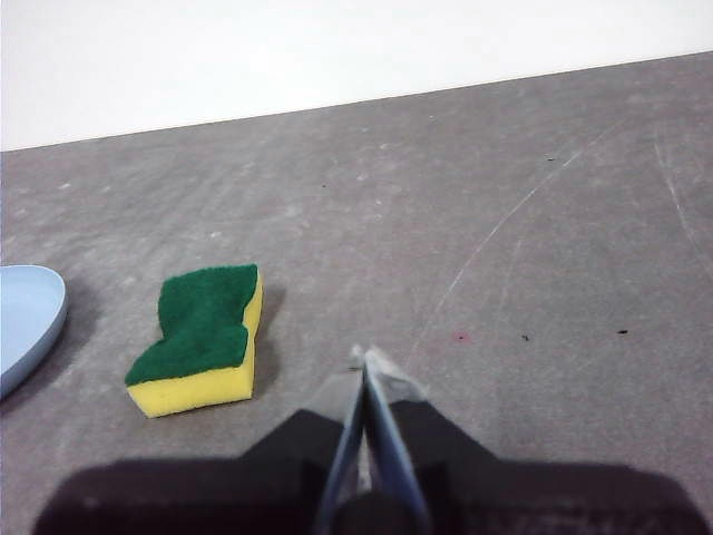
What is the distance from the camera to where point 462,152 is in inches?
21.21

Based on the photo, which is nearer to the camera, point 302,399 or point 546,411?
point 546,411

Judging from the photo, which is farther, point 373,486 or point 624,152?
point 624,152

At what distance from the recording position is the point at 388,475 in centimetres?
9.6

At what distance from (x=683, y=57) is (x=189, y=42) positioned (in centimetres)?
68.9

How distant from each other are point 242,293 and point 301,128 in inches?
16.68

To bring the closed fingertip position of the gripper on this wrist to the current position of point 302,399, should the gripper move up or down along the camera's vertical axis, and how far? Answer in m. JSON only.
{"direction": "down", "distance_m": 0.051}

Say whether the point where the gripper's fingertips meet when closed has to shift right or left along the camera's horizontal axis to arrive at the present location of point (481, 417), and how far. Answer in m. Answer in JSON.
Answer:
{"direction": "right", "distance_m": 0.059}

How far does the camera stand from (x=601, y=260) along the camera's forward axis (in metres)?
0.345

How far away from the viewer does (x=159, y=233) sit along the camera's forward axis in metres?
0.498

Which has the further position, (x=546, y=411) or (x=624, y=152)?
(x=624, y=152)

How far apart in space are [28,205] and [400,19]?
0.542 metres

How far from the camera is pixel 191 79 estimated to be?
2.526 feet

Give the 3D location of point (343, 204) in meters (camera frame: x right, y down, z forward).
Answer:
(-0.021, -0.059, 0.484)

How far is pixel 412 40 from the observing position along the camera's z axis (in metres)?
0.709

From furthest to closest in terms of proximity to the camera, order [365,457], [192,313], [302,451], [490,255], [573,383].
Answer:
[490,255]
[192,313]
[573,383]
[365,457]
[302,451]

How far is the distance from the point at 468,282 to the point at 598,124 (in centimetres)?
30.4

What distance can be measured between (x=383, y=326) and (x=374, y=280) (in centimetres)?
5.2

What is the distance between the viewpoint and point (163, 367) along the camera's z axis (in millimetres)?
282

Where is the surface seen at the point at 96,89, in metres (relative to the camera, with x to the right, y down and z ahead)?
(-0.422, -0.277, 0.792)

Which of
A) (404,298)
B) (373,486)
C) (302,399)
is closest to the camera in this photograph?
(373,486)

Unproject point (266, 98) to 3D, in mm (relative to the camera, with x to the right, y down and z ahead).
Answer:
(-152, -258, 776)

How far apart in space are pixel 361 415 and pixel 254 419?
0.185 m

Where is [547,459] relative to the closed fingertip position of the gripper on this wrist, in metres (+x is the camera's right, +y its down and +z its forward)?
(0.084, 0.063, 0.098)

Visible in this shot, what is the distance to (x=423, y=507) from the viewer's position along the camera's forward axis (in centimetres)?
7.1

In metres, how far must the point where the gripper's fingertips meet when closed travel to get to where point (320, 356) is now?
0.186

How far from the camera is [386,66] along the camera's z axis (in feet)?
2.401
